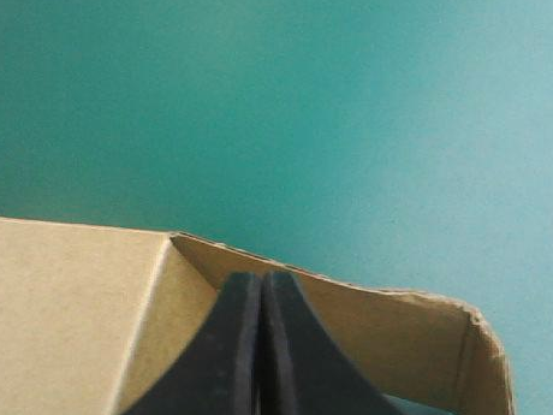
> How much farther forward along the tool axis is the bare cover @ (x=232, y=42) than the fingertips? I need it in cm. Just the number.
33.8
> Does the end effector have to travel left to line up with the bare cover @ (x=232, y=42)? Answer yes or no.
Yes
